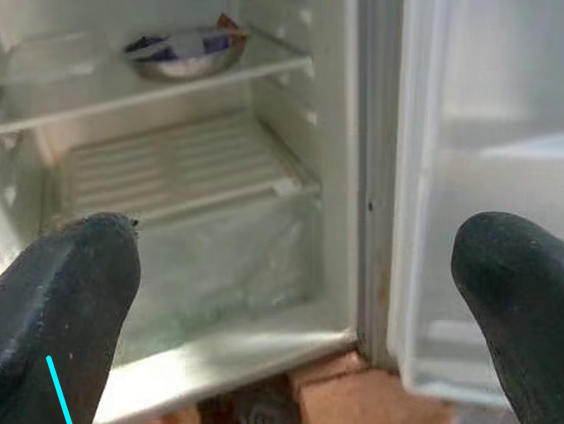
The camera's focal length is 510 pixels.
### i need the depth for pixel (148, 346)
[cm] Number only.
76.1

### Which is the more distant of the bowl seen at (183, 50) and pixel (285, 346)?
pixel (285, 346)

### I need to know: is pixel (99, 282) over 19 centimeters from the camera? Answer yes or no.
No

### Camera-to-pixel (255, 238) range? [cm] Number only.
73.4

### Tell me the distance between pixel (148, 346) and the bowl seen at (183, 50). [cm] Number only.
43.4

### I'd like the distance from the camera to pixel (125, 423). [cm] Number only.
70.1

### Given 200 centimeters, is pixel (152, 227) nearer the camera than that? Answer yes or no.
Yes

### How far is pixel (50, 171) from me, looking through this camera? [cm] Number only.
77.4

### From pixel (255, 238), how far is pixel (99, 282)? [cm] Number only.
65.4

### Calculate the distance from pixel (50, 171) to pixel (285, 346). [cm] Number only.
44.2

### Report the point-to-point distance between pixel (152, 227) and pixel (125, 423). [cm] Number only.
27.7

